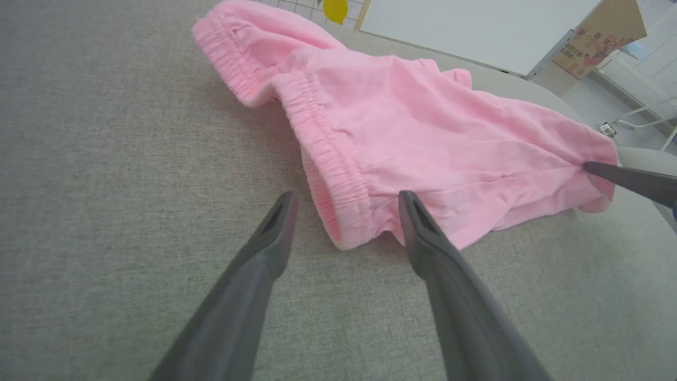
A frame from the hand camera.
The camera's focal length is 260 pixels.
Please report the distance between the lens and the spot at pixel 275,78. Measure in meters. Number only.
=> 0.157
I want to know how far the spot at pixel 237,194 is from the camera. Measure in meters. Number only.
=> 0.153
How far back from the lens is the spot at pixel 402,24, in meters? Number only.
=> 1.025
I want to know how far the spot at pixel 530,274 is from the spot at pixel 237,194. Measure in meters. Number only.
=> 0.231
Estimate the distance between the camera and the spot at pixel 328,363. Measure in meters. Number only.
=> 0.125
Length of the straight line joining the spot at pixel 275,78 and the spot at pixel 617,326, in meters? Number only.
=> 0.347
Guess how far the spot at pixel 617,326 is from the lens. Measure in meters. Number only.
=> 0.212
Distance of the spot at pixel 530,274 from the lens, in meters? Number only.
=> 0.204
